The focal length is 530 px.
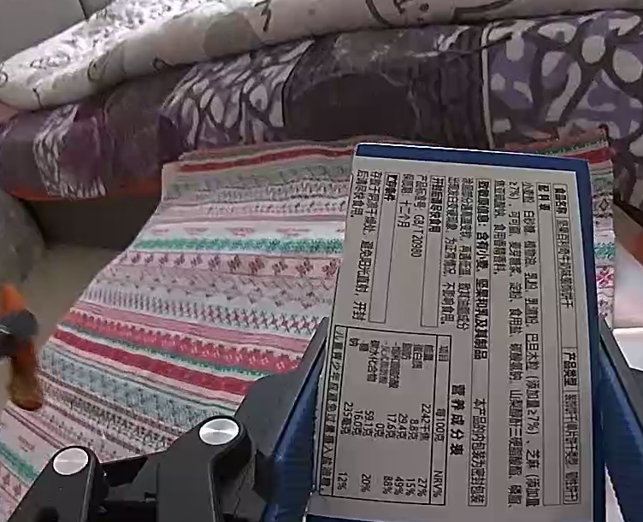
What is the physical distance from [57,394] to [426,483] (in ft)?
1.744

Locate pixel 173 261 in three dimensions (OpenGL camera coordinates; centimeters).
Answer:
(-16.9, -0.3, -58.1)

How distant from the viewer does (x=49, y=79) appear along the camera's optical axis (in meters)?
1.236

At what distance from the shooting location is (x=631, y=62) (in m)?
0.416

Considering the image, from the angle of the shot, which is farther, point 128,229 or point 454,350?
point 128,229

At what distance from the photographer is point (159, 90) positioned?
2.849ft

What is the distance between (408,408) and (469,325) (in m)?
0.021

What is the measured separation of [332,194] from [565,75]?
270mm

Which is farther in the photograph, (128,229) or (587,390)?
(128,229)

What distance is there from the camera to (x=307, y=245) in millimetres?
496

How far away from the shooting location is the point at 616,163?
448mm

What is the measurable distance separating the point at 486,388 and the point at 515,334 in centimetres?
1.3

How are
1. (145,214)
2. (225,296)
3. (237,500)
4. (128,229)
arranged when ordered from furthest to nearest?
1. (128,229)
2. (145,214)
3. (225,296)
4. (237,500)

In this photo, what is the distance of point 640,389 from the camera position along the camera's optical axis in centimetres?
8.2

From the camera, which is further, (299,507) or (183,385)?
(183,385)

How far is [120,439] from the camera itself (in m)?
0.430

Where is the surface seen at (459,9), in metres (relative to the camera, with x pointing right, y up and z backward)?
(0.150, 0.292, -0.549)

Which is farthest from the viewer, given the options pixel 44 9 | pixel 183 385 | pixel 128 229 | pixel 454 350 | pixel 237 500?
pixel 44 9

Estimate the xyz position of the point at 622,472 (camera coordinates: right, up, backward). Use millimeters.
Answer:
(49, -39, -75)

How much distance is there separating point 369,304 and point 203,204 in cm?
57.4

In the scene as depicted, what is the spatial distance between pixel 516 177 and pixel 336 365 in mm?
59

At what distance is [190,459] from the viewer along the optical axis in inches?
3.10

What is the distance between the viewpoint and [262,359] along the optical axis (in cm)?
43.1
